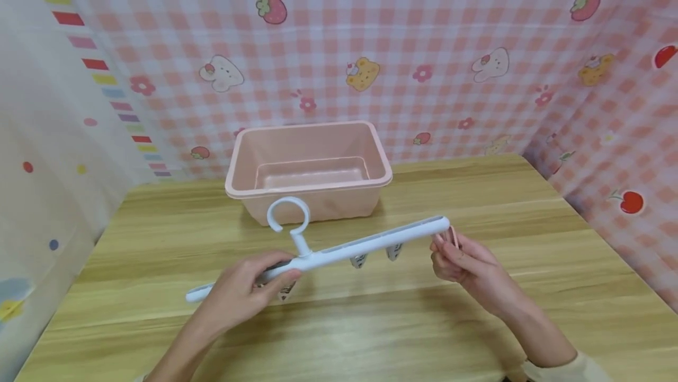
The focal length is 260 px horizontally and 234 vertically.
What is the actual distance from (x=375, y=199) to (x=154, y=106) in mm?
461

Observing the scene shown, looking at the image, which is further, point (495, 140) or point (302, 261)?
point (495, 140)

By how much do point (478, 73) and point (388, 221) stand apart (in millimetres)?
376

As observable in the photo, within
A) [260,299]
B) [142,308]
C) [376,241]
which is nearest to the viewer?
[260,299]

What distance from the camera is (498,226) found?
55.0 cm

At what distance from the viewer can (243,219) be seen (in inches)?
22.28

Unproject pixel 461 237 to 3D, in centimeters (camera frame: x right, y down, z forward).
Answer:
(15.7, 6.8, 34.6)

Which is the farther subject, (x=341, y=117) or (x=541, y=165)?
(x=541, y=165)

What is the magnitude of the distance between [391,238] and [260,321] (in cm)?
26.6

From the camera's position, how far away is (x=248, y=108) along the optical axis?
540 mm

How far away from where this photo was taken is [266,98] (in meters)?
0.530

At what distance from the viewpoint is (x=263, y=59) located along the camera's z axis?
1.527 feet

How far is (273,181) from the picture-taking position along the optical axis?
0.665 metres

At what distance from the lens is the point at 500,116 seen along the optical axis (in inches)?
23.70

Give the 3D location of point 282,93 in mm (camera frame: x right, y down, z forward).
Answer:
(-116, -215, 526)

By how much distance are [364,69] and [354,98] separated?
0.211ft

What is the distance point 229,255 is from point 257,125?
304 millimetres

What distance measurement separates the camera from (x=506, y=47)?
0.487m

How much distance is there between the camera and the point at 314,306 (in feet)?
1.440

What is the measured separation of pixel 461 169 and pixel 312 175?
380 millimetres

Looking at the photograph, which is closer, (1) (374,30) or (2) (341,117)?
(1) (374,30)

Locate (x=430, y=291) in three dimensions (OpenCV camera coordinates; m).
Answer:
(0.154, 0.192, 0.459)

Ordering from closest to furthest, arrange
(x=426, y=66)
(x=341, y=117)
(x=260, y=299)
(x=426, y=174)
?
(x=260, y=299), (x=426, y=66), (x=341, y=117), (x=426, y=174)
